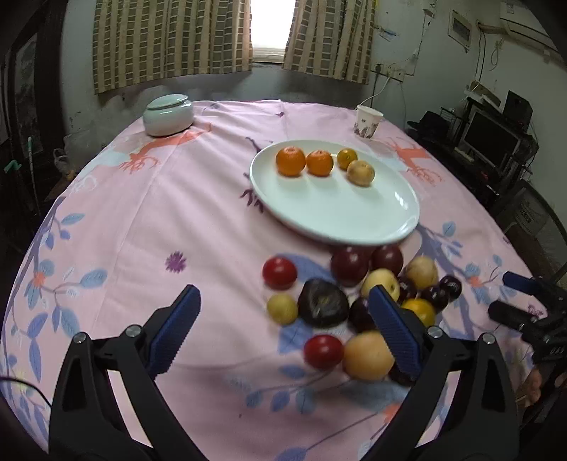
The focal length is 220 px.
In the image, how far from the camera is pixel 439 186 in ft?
1.26

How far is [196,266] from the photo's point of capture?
0.699ft

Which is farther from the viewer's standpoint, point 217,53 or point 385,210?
point 217,53

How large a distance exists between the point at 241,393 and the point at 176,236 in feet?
0.60

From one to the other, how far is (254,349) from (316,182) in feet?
0.83

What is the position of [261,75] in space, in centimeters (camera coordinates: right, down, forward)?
(-11.6, -80.0, 96.1)

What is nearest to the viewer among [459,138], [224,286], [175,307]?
[175,307]

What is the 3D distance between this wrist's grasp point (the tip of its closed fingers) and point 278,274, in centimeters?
6.5

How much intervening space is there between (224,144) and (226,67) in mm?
729

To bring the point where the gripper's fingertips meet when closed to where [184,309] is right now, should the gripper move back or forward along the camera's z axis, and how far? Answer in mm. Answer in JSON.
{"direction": "back", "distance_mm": 38}

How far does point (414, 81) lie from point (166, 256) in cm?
160.1

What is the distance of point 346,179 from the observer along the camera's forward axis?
1.148 ft

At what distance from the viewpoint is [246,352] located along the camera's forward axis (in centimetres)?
15.6

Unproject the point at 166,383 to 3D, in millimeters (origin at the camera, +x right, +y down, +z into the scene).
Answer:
(-95, 130, 123)

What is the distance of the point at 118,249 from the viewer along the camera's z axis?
0.684ft

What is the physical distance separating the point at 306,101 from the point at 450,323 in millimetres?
1228

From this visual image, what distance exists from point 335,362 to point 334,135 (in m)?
0.51

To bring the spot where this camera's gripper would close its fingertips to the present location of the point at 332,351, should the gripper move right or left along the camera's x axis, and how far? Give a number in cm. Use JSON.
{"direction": "right", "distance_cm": 3.7}

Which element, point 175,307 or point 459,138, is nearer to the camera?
point 175,307

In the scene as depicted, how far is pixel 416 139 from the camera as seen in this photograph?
1159 mm

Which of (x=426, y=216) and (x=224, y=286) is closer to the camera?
(x=224, y=286)

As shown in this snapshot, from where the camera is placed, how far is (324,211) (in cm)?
28.7

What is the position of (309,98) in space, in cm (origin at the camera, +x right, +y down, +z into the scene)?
(14.6, -71.6, 108.4)

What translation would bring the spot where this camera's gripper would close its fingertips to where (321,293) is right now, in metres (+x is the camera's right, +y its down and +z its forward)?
(0.034, 0.026, 0.054)

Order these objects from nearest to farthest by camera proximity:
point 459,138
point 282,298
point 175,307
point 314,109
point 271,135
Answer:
1. point 175,307
2. point 282,298
3. point 271,135
4. point 314,109
5. point 459,138

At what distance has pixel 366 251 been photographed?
0.22 meters

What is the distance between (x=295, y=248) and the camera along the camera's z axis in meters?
0.25
